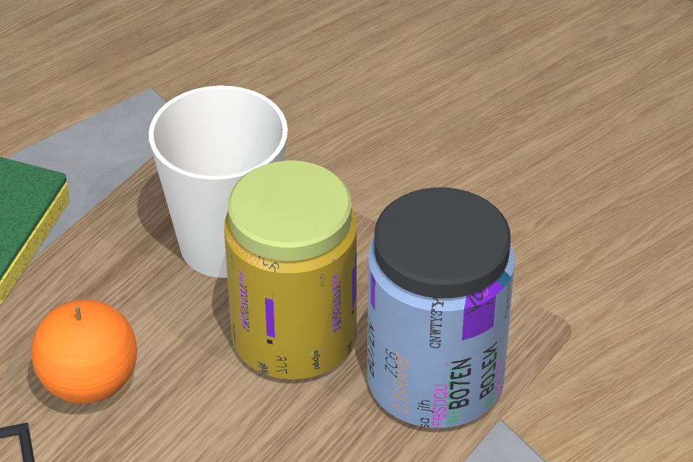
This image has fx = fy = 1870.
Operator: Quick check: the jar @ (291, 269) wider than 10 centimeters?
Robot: no
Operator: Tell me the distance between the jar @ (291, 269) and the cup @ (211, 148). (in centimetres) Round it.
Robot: around 17 centimeters
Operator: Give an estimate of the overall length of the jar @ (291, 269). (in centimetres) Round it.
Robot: around 13 centimeters
